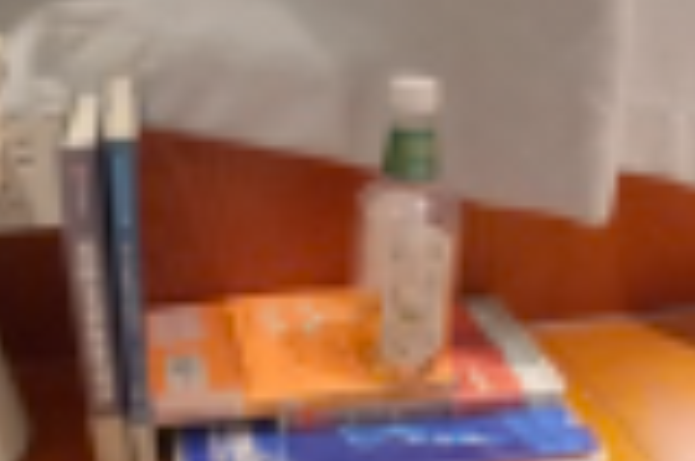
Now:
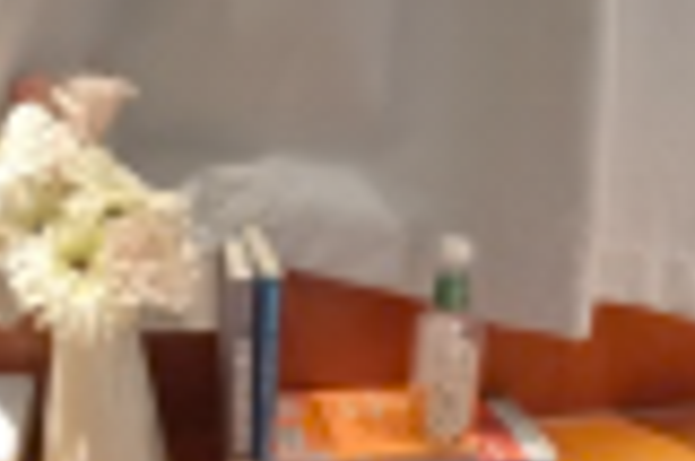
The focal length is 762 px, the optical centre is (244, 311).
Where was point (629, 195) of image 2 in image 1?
[650, 30]
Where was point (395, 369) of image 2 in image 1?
[334, 268]
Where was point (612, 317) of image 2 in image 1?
[631, 192]
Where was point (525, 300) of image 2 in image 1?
[517, 167]
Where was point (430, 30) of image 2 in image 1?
out of view
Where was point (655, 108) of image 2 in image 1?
out of view
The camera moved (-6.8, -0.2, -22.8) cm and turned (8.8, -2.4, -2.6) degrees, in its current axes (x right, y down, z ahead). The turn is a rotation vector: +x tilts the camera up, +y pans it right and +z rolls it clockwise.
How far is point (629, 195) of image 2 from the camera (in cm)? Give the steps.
In image 1: (650, 30)
Lens distortion: too large to triangulate
Depth by eye ≈ 78.3 cm
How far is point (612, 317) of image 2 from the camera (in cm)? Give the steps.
In image 1: (631, 192)
Lens distortion: too large to triangulate
Depth by eye ≈ 86.0 cm
